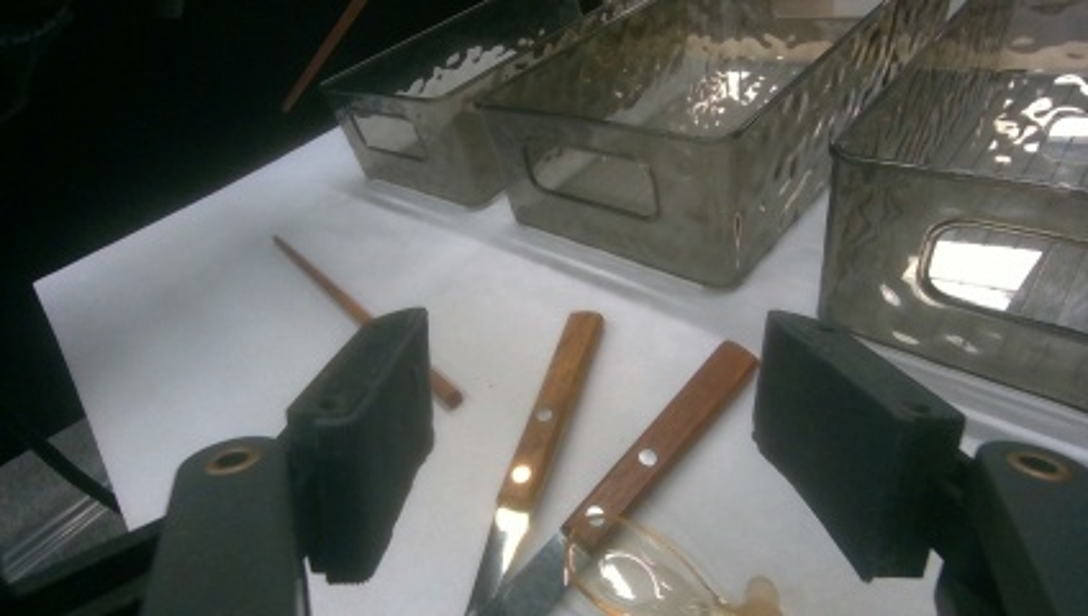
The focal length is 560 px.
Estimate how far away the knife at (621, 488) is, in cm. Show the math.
True size: about 1.3 cm
Opposite edges: (605, 474), (636, 502)
Size in pixels = sqrt((636 - 605)^2 + (502 - 474)^2) = 42 px
Distance from the camera = focal length * true size / size in pixels = 560 * 1.3 / 42 = 17.3 cm
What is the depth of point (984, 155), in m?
0.284
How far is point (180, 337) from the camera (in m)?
0.339
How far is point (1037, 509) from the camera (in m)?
0.054
